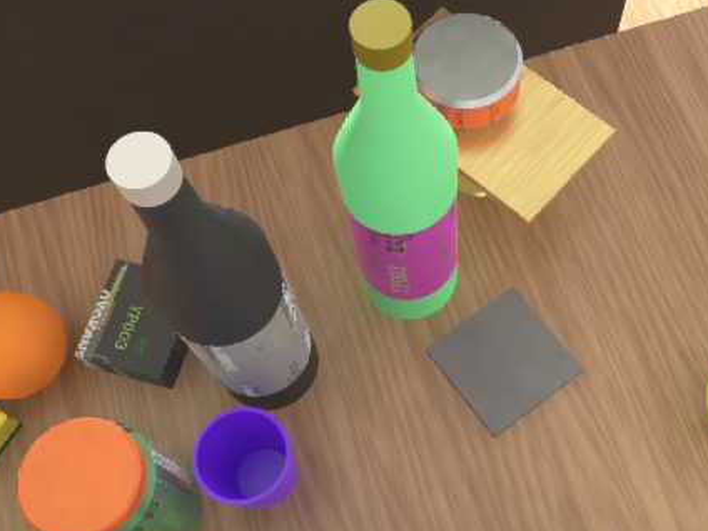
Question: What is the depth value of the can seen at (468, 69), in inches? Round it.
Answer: Looks like 25 inches.

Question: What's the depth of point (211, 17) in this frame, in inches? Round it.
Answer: Maybe 34 inches.

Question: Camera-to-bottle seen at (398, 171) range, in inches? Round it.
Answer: Approximately 20 inches.

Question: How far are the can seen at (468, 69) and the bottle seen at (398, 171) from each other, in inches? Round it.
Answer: I get 7 inches.

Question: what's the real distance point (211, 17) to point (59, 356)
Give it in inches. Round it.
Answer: About 15 inches apart.

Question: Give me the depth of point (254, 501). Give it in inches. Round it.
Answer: Roughly 22 inches.

